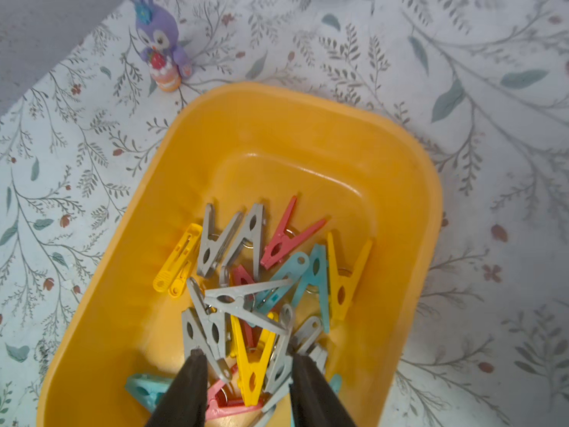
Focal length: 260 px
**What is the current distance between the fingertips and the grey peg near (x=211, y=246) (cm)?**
11.3

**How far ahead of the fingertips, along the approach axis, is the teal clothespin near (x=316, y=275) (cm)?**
8.5

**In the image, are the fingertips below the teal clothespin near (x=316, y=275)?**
yes

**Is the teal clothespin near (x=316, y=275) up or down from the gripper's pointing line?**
down

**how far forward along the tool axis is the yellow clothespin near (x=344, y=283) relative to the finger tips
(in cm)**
8.0

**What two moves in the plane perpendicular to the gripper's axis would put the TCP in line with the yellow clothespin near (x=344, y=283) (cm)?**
6.5 to the right, 2.4 down

